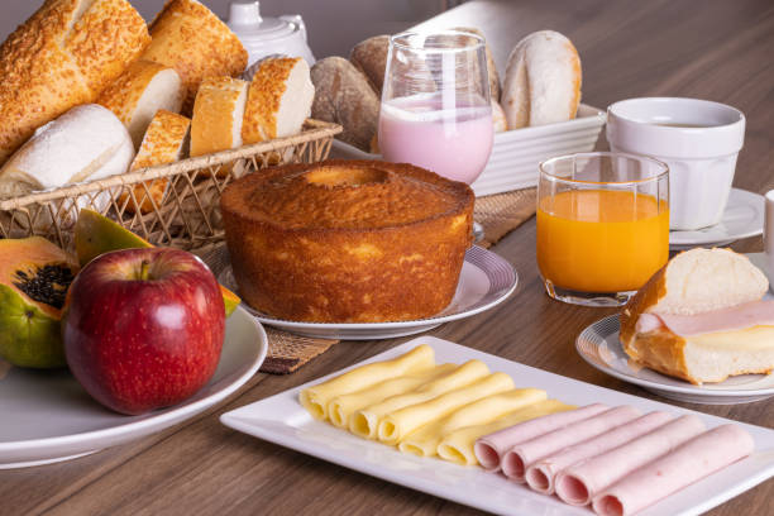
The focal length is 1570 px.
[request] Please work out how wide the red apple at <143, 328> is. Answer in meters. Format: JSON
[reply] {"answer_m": 0.084}
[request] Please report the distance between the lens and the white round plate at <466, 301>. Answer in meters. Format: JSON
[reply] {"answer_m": 0.955}
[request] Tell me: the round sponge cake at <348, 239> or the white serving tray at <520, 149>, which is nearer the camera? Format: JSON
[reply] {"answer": "round sponge cake"}
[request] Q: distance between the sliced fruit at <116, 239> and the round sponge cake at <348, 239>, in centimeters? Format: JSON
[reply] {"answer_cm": 13.1}
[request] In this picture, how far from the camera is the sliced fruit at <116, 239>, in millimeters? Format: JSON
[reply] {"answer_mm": 865}
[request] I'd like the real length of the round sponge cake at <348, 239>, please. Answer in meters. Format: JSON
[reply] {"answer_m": 0.142}
